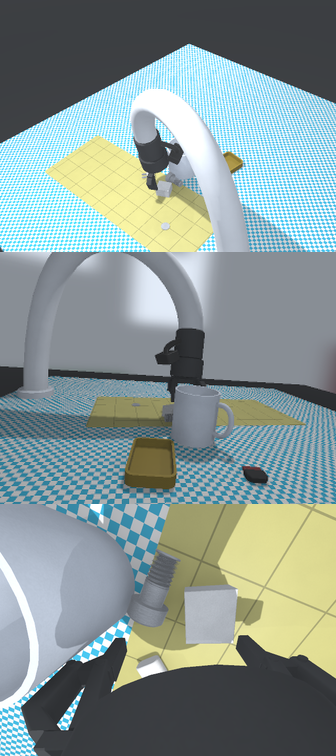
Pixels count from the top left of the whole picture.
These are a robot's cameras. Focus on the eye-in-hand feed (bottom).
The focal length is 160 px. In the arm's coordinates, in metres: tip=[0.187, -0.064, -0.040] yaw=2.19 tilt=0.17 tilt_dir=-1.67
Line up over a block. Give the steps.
Block: at (210, 614)
Spot straight below the gripper: (183, 625)
Gap right in the picture ≈ 0.020 m
Gap up in the picture ≈ 0.019 m
Picture right, in the arm's axes = (cos(yaw), sin(yaw)) = (cos(2.19), sin(2.19)) = (-0.580, 0.814)
Picture up, in the arm's axes = (-sin(yaw), cos(yaw)) = (-0.814, -0.580)
Move = gap right * picture right + gap up * picture up = 0.020 * (-0.580, 0.814) + 0.019 * (-0.814, -0.580) = (-0.027, 0.005) m
New position = tip + move = (0.187, -0.064) + (-0.027, 0.005) = (0.160, -0.059) m
Distance to move = sqrt((-0.027)^2 + 0.005^2) = 0.027 m
Already lined up (within 0.02 m)? 0.027 >= 0.02, so no
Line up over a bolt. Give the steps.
Bolt: at (154, 592)
Spot straight below the gripper: (183, 625)
Gap right in the picture ≈ -0.020 m
Gap up in the picture ≈ 0.034 m
Picture right, in the arm's axes = (cos(yaw), sin(yaw)) = (cos(2.19), sin(2.19)) = (-0.580, 0.814)
Picture up, in the arm's axes = (-sin(yaw), cos(yaw)) = (-0.814, -0.580)
Move = gap right * picture right + gap up * picture up = -0.020 * (-0.580, 0.814) + 0.034 * (-0.814, -0.580) = (-0.016, -0.036) m
New position = tip + move = (0.187, -0.064) + (-0.016, -0.036) = (0.171, -0.100) m
Distance to move = sqrt((-0.016)^2 + (-0.036)^2) = 0.039 m
Already lined up (within 0.02 m)? 0.039 >= 0.02, so no
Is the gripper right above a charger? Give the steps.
Charger: at (151, 666)
Spot straight below the gripper: (183, 625)
Gap right in the picture ≈ -0.028 m
Gap up in the picture ≈ -0.036 m
Picture right, in the arm's axes = (cos(yaw), sin(yaw)) = (cos(2.19), sin(2.19)) = (-0.580, 0.814)
Picture up, in the arm's axes = (-sin(yaw), cos(yaw)) = (-0.814, -0.580)
Move = gap right * picture right + gap up * picture up = -0.028 * (-0.580, 0.814) + (-0.036) * (-0.814, -0.580) = (0.046, -0.002) m
New position = tip + move = (0.187, -0.064) + (0.046, -0.002) = (0.233, -0.066) m
Distance to move = sqrt(0.046^2 + (-0.002)^2) = 0.046 m
Lined up (within 0.02 m)? 0.046 >= 0.02, so no
